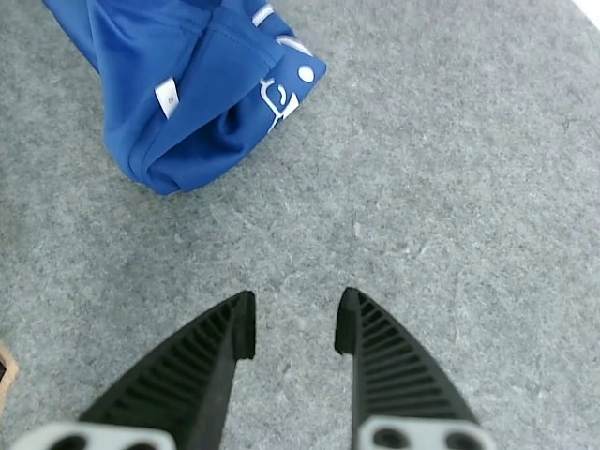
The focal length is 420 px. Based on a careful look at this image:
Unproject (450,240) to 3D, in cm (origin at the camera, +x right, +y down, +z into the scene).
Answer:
(10.2, 1.1, 29.9)

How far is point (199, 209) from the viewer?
27.7 centimetres

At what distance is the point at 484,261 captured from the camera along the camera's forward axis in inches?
11.81

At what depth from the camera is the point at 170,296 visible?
0.863ft

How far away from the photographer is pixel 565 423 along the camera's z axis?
0.28 m

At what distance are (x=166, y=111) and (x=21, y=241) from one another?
0.396ft

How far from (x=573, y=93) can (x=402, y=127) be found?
15.1 centimetres

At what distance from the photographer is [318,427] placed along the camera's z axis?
26.1cm

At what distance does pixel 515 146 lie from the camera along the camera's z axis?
32.3 centimetres

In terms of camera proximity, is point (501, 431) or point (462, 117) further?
point (462, 117)

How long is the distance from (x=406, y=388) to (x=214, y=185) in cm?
21.8

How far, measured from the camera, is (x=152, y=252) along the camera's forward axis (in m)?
0.27

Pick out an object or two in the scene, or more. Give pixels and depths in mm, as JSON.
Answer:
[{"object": "blue shirt", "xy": [187, 84], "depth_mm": 245}]

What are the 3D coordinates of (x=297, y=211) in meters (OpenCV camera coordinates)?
(-0.006, -0.009, 0.287)

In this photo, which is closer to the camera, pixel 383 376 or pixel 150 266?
pixel 383 376

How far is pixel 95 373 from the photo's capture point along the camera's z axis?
0.25 meters

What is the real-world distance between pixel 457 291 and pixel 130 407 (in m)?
0.25

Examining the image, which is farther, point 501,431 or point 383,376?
point 501,431
